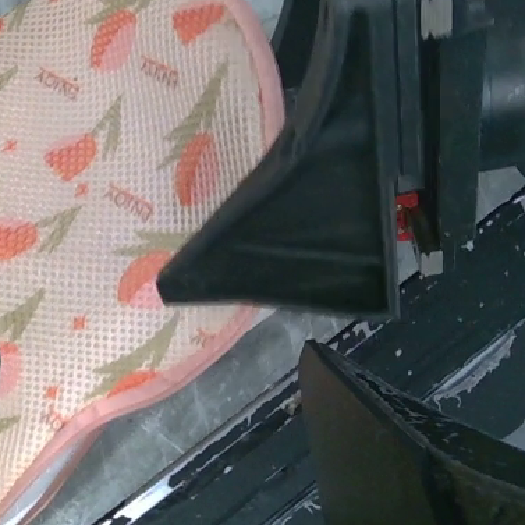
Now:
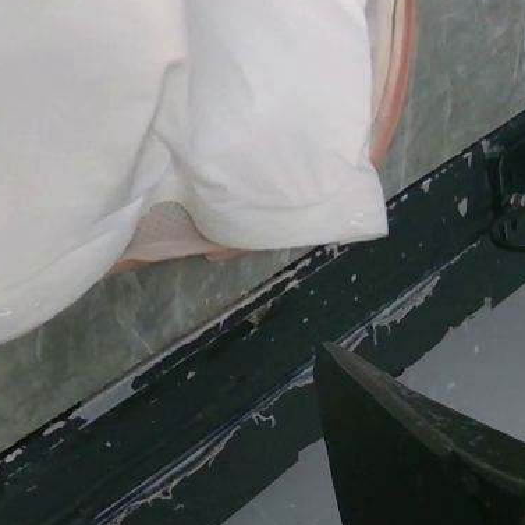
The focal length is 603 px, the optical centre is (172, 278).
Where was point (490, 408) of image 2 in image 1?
out of view
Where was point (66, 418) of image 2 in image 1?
[111, 517]
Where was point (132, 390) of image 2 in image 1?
[170, 488]
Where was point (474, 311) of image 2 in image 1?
out of view
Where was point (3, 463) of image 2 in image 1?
out of view
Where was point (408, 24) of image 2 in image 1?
hidden
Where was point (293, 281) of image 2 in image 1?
hidden
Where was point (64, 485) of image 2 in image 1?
out of view
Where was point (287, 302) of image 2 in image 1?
hidden
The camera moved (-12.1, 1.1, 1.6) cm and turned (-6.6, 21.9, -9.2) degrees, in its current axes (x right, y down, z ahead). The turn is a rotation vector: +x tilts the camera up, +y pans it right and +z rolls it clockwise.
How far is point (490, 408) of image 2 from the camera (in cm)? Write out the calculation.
Same point in image 1: out of view, so can't triangulate
Depth ≈ 46.2 cm
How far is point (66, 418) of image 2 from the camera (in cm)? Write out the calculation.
Same point in image 1: (111, 517)
Lens distortion: small
With the camera's turn undone = (111, 517) rotated by (6.6, -21.9, 9.2) degrees = (-173, 432)
Disparity in x = -173 - 66 = -239 px
Pixels from centre = -173 - 172 = -345 px
Depth = (focal length * move right - pixels from centre * move ahead) / disparity = (603 * (-12.1) - (-345) * 1.6) / (-239) = (-7296.3 - (-552)) / (-239) = -6744.3 / (-239) = 28.2 cm
